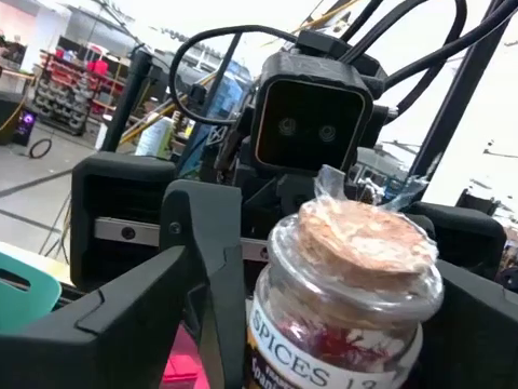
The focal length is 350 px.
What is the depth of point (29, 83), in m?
4.578
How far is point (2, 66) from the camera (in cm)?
410.0
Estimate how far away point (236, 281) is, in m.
0.104
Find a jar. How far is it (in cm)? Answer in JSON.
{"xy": [334, 338], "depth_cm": 6.6}
